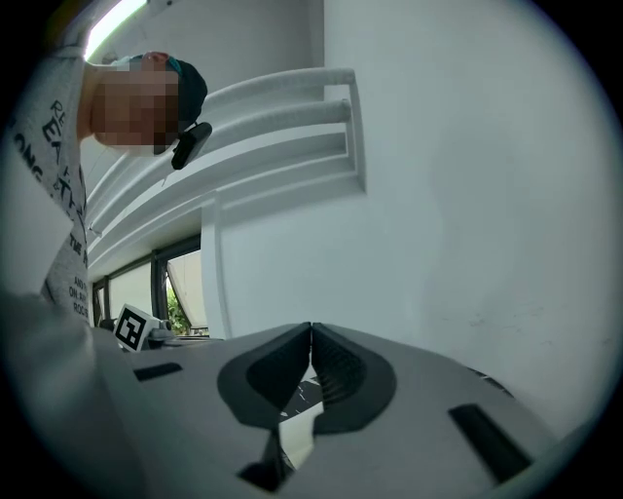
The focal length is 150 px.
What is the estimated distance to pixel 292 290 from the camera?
716mm

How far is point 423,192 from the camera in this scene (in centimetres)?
41.1

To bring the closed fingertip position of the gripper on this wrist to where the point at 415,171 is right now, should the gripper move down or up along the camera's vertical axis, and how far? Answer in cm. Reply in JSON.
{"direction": "up", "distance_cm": 32.9}

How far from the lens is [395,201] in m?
0.588

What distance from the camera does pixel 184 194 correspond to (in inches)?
35.16

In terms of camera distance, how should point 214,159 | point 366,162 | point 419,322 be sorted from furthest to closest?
point 214,159 > point 366,162 > point 419,322

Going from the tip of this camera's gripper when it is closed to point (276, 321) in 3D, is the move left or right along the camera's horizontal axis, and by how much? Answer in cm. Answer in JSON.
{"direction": "left", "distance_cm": 17.3}

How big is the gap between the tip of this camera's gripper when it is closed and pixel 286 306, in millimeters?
646

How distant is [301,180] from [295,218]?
10.74 inches

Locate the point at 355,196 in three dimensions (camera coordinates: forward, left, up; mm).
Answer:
(839, -259, 324)

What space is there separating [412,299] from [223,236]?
1083mm

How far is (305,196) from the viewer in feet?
2.776

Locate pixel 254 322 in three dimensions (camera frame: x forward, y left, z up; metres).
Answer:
(0.678, 0.299, -0.370)

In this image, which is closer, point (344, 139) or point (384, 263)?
point (384, 263)

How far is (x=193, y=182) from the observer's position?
839 millimetres

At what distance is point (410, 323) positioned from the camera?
64.4cm

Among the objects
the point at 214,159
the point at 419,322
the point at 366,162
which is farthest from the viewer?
the point at 214,159

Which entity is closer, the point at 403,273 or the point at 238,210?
the point at 403,273

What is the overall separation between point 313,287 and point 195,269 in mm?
1128

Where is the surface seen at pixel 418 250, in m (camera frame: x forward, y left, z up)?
(0.518, -0.424, -0.005)

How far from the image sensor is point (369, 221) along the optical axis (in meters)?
0.796

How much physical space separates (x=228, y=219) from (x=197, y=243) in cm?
49.5

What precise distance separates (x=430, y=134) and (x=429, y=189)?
17.0 cm

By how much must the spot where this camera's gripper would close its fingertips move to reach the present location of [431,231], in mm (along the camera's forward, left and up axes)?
(317, -416, 116)

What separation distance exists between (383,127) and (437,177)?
1.133 ft

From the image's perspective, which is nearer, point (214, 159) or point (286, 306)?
point (286, 306)

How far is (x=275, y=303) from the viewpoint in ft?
2.302
